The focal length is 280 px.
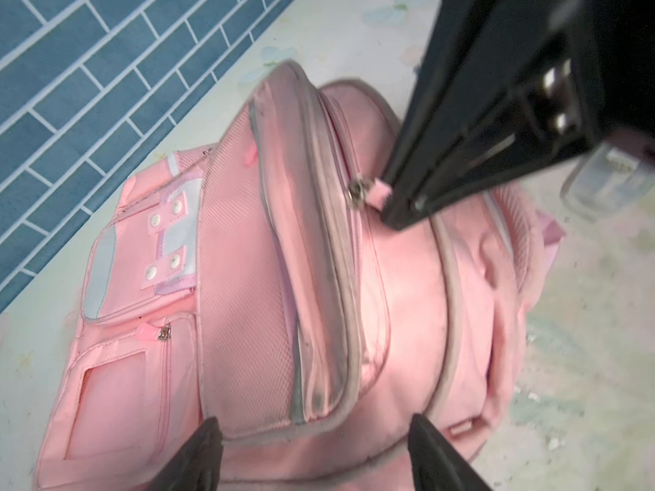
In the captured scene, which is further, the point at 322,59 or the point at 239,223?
the point at 322,59

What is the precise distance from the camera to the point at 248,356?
146 mm

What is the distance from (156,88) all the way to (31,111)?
0.180 meters

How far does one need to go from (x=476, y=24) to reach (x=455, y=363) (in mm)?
116

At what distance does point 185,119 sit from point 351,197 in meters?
0.504

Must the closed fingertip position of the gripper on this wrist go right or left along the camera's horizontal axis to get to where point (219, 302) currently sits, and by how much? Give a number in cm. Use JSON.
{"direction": "left", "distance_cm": 6.8}

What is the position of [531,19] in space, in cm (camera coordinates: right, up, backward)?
(5.0, 5.1, -7.5)

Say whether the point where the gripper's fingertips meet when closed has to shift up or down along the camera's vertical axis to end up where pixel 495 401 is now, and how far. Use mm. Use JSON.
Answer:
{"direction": "down", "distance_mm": 18}

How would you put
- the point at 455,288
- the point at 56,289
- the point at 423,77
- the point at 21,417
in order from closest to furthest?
the point at 423,77 < the point at 455,288 < the point at 21,417 < the point at 56,289

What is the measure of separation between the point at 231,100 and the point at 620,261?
549mm

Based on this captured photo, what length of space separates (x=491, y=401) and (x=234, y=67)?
0.630 metres

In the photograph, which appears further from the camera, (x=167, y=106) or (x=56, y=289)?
(x=167, y=106)

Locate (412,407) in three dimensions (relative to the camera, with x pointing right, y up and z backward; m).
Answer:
(0.037, -0.067, -0.118)

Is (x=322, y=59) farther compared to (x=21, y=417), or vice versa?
(x=322, y=59)

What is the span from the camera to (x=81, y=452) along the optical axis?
0.186 meters

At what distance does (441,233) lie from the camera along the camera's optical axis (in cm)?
13.0

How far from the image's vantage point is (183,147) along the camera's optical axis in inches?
18.40

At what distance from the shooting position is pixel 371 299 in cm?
12.2

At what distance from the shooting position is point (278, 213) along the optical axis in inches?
5.62

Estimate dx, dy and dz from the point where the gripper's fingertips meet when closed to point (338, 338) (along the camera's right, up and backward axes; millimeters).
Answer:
(10, 22, -23)

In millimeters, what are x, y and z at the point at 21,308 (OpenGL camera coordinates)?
(-449, -85, -372)

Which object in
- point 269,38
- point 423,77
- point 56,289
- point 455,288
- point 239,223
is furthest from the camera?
point 269,38

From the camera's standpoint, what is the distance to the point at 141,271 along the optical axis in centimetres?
25.1

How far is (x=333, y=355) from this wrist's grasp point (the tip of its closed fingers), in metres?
0.029

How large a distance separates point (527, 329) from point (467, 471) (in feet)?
0.674

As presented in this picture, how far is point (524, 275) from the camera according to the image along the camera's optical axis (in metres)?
0.157

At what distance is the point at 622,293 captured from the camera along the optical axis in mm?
226
